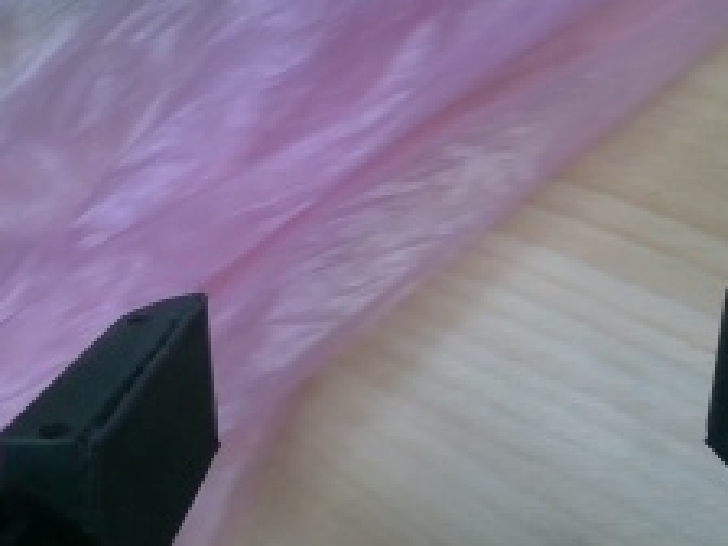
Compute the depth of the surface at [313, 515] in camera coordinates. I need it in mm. 128 mm
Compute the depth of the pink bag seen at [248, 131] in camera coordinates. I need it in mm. 188 mm
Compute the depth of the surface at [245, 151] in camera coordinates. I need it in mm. 184 mm
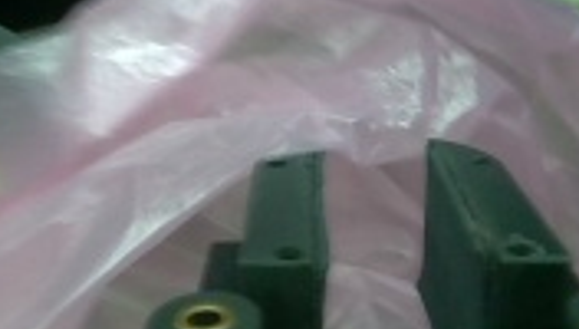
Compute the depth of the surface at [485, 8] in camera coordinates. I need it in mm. 134 mm
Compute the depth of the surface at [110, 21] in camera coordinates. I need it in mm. 140 mm
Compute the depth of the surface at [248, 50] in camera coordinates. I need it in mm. 135 mm
